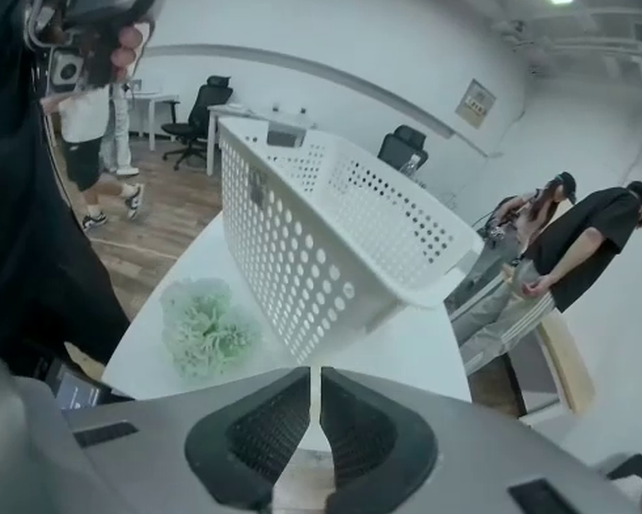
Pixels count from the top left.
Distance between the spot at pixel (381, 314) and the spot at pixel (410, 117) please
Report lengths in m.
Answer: Looks like 3.06 meters.
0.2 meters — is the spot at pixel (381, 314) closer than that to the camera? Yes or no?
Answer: Yes.
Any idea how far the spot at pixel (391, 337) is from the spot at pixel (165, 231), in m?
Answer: approx 1.65 meters
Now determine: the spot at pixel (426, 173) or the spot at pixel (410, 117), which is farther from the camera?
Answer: Probably the spot at pixel (426, 173).
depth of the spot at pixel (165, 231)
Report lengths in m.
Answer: Close to 1.28 meters.
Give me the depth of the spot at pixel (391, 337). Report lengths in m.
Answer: I'd say 0.35 meters.
